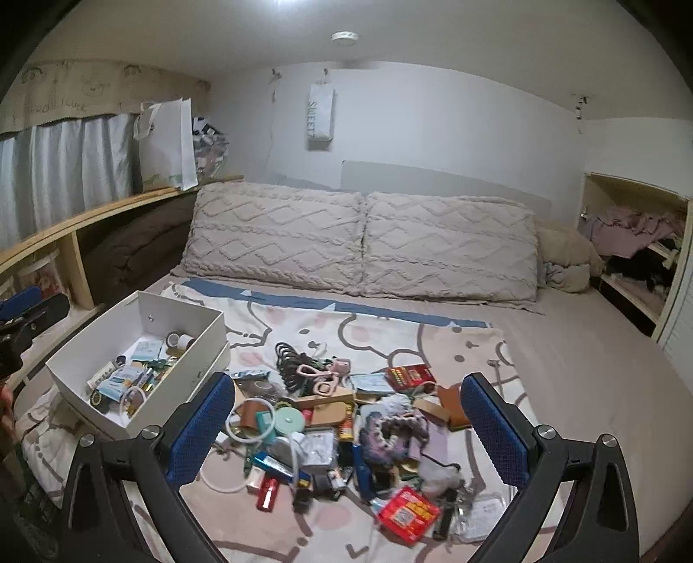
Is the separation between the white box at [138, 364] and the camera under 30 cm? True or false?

false

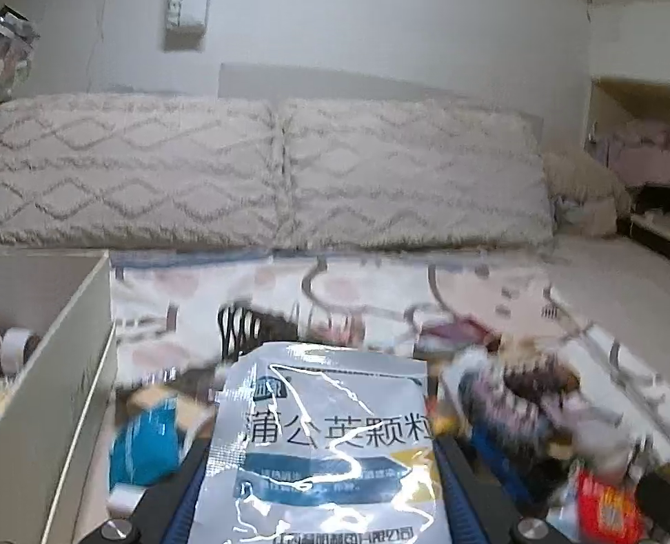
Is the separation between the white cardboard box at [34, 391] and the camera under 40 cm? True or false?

true

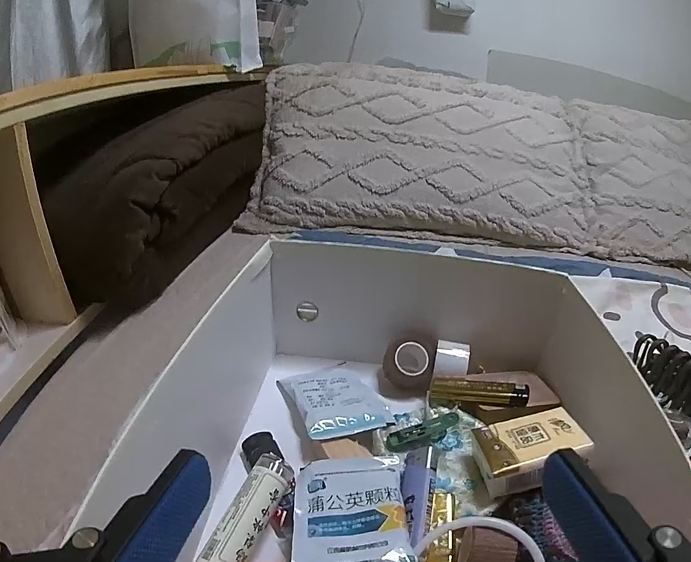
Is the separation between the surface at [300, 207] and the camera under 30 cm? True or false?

false

